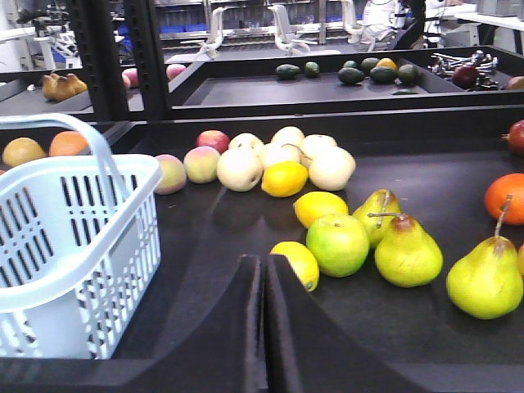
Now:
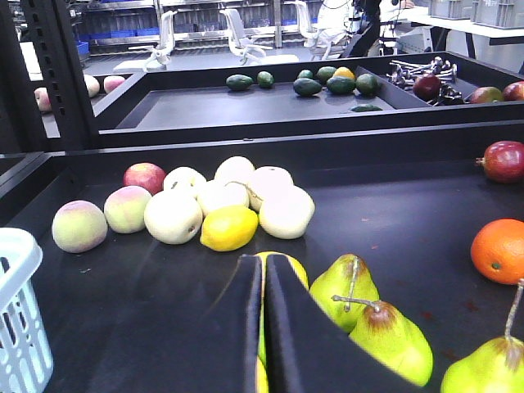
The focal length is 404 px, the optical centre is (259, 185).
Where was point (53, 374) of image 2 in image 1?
[161, 263]
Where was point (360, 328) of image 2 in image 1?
[388, 233]
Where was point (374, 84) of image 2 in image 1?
[415, 74]
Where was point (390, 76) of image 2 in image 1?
[431, 67]
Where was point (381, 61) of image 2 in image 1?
[423, 54]
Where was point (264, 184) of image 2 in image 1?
[313, 147]
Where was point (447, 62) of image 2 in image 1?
[488, 56]
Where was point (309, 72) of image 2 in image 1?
[353, 62]
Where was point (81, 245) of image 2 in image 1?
[168, 187]
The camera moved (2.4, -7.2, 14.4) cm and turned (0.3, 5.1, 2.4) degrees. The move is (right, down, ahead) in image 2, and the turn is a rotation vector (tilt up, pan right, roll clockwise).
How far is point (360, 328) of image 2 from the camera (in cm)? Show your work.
Match in image 1: (388, 233)
Lens distortion: small
With the camera's turn undone = (388, 233) rotated by (-0.3, -5.1, -2.4) degrees = (351, 229)
Disparity in y = 229 - 328 = -99 px
Pixels from centre = 229 - 185 = 44 px
Depth = (focal length * move down - pixels from centre * move ahead) / disparity = (404 * (-7.2) - 44 * 14.4) / (-99) = (-2908.8 - 633.6) / (-99) = -3542.4 / (-99) = 35.8 cm
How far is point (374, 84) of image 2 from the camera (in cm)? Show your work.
Match in image 1: (415, 74)
Lens distortion: small
With the camera's turn undone = (415, 74) rotated by (-0.3, -5.1, -2.4) degrees = (370, 74)
Disparity in y = 74 - 84 = -10 px
Pixels from centre = 74 - 185 = -111 px
Depth = (focal length * move down - pixels from centre * move ahead) / disparity = (404 * (-7.2) - (-111) * 14.4) / (-10) = (-2908.8 - (-1598.4)) / (-10) = -1310.4 / (-10) = 131.0 cm
